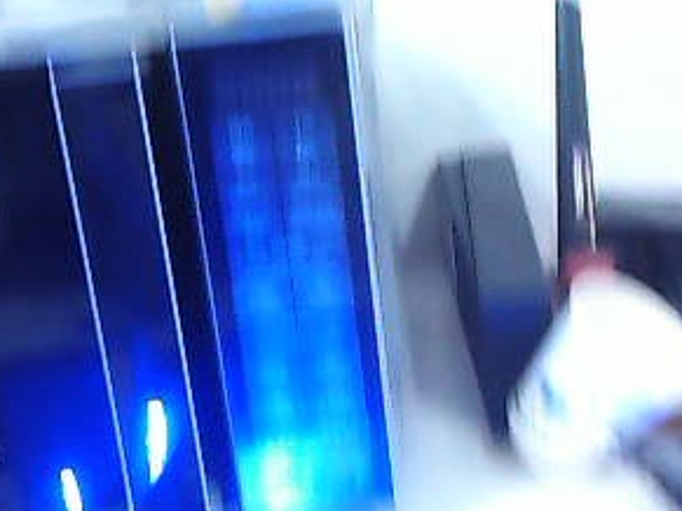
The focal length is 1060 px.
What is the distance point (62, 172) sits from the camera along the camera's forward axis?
18.73 inches

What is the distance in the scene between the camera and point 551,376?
55.7 centimetres

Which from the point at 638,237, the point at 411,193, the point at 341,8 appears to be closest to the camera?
the point at 341,8

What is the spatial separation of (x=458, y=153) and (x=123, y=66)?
491mm

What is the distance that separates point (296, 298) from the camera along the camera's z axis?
48.6 centimetres

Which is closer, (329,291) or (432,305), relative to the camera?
(329,291)

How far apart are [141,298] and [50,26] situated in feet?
0.452

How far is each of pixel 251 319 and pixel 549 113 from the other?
1.554 feet

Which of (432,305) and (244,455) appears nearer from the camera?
(244,455)

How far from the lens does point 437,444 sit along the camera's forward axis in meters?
0.628

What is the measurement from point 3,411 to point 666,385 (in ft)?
1.093

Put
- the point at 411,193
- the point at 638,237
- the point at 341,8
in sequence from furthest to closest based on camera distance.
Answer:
the point at 411,193 → the point at 638,237 → the point at 341,8

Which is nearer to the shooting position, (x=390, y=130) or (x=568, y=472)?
(x=568, y=472)

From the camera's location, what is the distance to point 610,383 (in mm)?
552

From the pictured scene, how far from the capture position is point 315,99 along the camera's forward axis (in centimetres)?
45.4

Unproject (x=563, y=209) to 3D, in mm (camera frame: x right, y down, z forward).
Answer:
(131, -27, 630)

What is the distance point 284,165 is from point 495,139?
0.460 meters

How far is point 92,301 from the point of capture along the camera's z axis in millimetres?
479

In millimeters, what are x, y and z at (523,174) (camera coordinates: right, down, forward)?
(154, -69, 903)

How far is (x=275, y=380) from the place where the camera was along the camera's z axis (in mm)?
500

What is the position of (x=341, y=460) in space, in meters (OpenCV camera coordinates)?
(0.000, 0.097, 0.513)

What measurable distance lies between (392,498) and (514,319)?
12.3 centimetres

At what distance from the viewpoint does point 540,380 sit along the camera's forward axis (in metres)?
0.564
